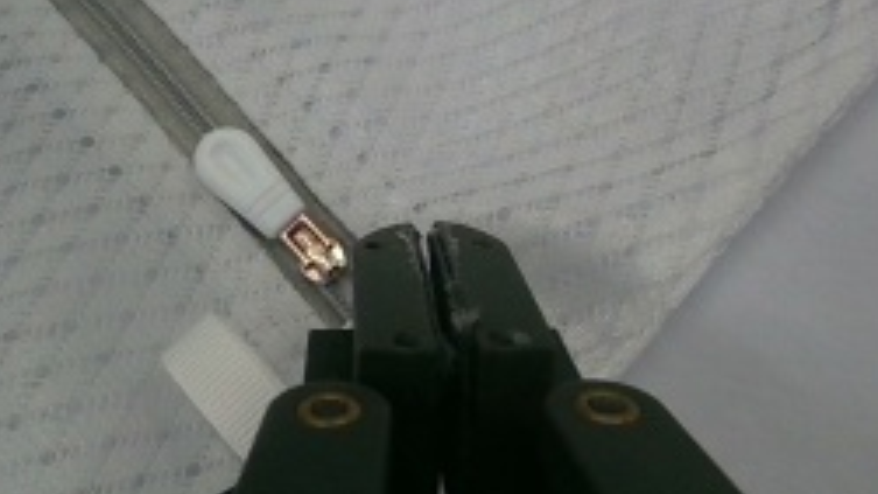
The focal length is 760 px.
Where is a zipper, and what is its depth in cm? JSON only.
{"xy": [110, 15], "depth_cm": 14.3}
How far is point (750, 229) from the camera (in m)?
0.11
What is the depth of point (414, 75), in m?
0.12
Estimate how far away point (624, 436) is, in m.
0.07
